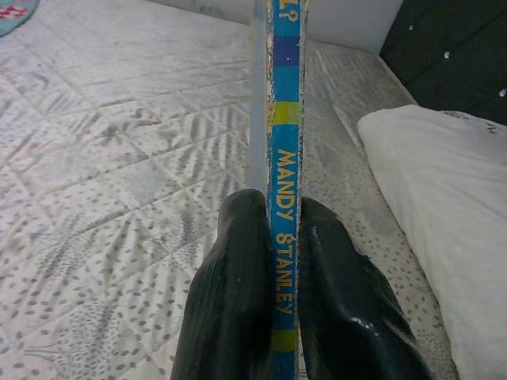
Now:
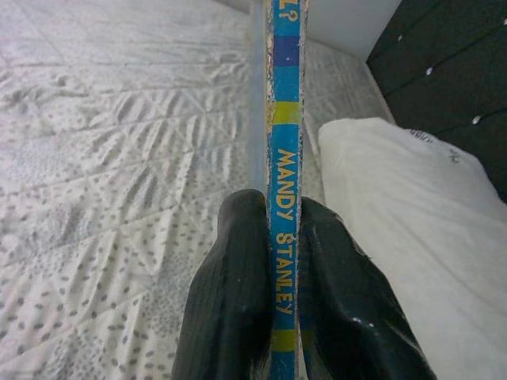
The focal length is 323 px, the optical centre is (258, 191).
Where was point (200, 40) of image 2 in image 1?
[233, 59]
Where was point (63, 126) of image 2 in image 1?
[152, 150]
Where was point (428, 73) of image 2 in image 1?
[446, 56]
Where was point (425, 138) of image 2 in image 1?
[460, 116]
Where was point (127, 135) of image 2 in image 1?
[203, 150]
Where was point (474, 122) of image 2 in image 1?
[500, 95]
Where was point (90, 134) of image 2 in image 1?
[175, 153]
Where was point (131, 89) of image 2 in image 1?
[192, 111]
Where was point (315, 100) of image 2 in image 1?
[344, 97]
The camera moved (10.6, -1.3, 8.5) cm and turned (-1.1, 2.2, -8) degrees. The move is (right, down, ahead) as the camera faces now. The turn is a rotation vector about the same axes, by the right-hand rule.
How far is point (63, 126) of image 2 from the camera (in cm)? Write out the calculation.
In image 1: (152, 150)
Lens distortion: small
With the camera's turn undone = (152, 150) rotated by (1.1, -2.2, 8) degrees = (145, 128)
Disparity in x = 145 - 63 = 82 px
Pixels from centre = 145 - 258 = -113 px
Depth = (focal length * move right - pixels from centre * move ahead) / disparity = (323 * 10.6 - (-113) * 8.5) / 82 = (3423.8 - (-960.5)) / 82 = 4384.3 / 82 = 53.5 cm
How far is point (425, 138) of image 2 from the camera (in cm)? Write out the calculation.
In image 1: (460, 116)
Lens distortion: small
With the camera's turn undone = (460, 116) rotated by (1.1, -2.2, 8) degrees = (453, 139)
Disparity in x = 453 - 425 = 28 px
Pixels from centre = 453 - 258 = 195 px
Depth = (focal length * move right - pixels from centre * move ahead) / disparity = (323 * 10.6 - 195 * 8.5) / 28 = (3423.8 - 1657.5) / 28 = 1766.3 / 28 = 63.1 cm
